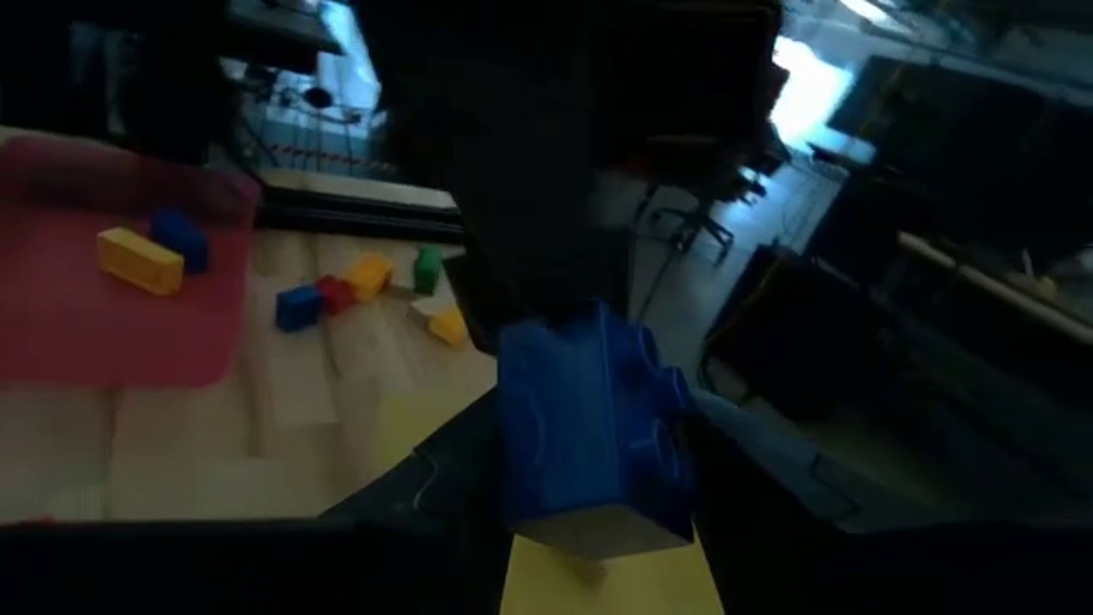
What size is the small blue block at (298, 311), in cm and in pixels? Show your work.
Actual size ≈ 3.8 cm
Opposite edges: (298, 287), (298, 330)
Size in pixels = 330 − 287 = 43 px
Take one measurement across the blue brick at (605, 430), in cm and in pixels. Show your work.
Actual size ≈ 2.8 cm
Opposite edges: (503, 437), (674, 426)
Size in pixels = √((674 − 503)² + (437 − 426)²) = 171 px
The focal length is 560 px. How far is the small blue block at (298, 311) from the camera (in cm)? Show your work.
Distance from the camera = focal length × actual size / size in pixels = 560 × 3.8 / 43 = 49.5 cm
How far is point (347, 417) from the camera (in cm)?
42.5
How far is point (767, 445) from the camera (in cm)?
7.8
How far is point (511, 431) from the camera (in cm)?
8.7
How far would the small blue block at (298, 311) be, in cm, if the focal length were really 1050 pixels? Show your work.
Distance from the camera = focal length × actual size / size in pixels = 1050 × 3.8 / 43 = 92.8 cm
